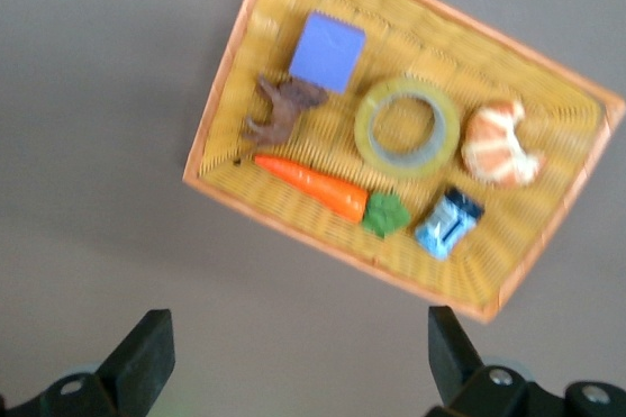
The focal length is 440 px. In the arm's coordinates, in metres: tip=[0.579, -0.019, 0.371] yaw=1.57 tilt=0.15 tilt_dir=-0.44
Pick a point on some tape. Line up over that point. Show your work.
Tape: at (424, 160)
Where the gripper would land: (338, 129)
Error right in the picture ~ 0.098 m
Error up in the picture ~ -0.030 m
Picture right, in the arm's axes = (cos(yaw), sin(yaw)) = (cos(1.57), sin(1.57)) = (0.001, 1.000)
Picture up, in the arm's axes = (-sin(yaw), cos(yaw)) = (-1.000, 0.001)
Move = error right * picture right + error up * picture up = 0.098 * (0.001, 1.000) + (-0.030) * (-1.000, 0.001) = (0.030, 0.098) m
Goal = tip + move = (0.579, -0.019) + (0.030, 0.098) = (0.609, 0.079) m
Distance to move = sqrt(0.030**2 + 0.098**2) = 0.102 m
Lined up before the move (within 0.02 m)? 0.102 >= 0.02, so no
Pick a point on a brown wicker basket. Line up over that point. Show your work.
Brown wicker basket: at (422, 38)
Where the gripper would land: (338, 129)
Error right in the picture ~ 0.093 m
Error up in the picture ~ 0.103 m
Picture right, in the arm's axes = (cos(yaw), sin(yaw)) = (cos(1.57), sin(1.57)) = (0.001, 1.000)
Picture up, in the arm's axes = (-sin(yaw), cos(yaw)) = (-1.000, 0.001)
Move = error right * picture right + error up * picture up = 0.093 * (0.001, 1.000) + 0.103 * (-1.000, 0.001) = (-0.103, 0.093) m
Goal = tip + move = (0.579, -0.019) + (-0.103, 0.093) = (0.476, 0.074) m
Distance to move = sqrt((-0.103)**2 + 0.093**2) = 0.139 m
Lined up before the move (within 0.02 m)? 0.139 >= 0.02, so no
